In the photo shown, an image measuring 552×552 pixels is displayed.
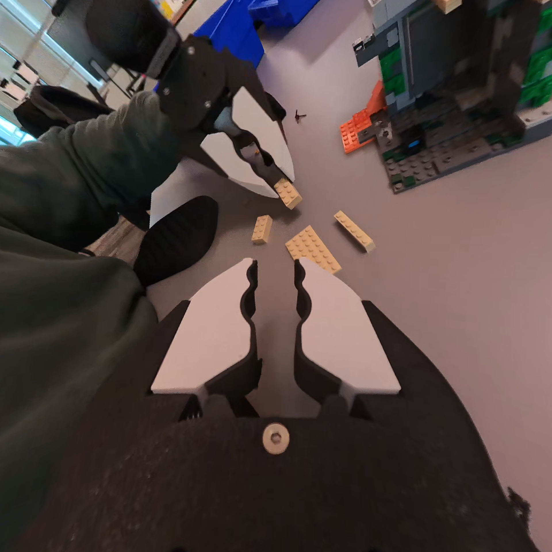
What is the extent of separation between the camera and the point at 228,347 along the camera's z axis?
0.244 feet

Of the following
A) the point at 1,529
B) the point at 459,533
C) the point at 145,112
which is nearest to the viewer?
the point at 459,533

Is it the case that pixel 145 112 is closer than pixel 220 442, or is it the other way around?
pixel 220 442

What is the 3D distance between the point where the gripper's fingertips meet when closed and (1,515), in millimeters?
259

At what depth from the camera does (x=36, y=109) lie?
3.242ft

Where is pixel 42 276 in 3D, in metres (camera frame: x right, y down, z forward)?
(-0.265, 0.000, 0.263)

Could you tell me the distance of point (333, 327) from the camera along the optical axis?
82 mm

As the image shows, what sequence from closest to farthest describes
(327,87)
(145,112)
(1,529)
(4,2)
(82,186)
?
1. (1,529)
2. (145,112)
3. (327,87)
4. (82,186)
5. (4,2)

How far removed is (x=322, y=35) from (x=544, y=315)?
20.97 inches

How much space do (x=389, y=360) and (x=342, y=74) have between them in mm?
400

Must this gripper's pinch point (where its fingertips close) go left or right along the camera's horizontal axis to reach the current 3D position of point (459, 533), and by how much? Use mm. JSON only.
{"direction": "right", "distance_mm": 30}

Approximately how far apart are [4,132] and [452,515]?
6572 millimetres

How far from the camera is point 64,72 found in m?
4.324

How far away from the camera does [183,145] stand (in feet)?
0.772

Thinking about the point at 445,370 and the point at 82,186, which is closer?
the point at 445,370

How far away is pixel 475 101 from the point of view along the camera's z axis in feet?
0.618

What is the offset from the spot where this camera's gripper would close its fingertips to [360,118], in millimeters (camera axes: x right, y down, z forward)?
(93, -166, 112)

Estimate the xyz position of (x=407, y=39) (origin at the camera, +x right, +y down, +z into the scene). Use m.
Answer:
(0.105, -0.188, 0.184)

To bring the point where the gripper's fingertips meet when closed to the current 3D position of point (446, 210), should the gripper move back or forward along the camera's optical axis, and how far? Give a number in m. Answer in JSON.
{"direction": "forward", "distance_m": 0.028}

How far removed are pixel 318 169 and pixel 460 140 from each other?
0.129 m

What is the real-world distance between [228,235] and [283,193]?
4.21 inches

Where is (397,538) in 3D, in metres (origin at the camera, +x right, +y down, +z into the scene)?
(0.020, 0.043, 0.038)

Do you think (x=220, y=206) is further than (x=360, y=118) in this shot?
Yes

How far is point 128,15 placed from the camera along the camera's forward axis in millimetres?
138

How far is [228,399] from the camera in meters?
0.072

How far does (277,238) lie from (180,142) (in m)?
0.138

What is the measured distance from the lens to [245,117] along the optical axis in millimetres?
217
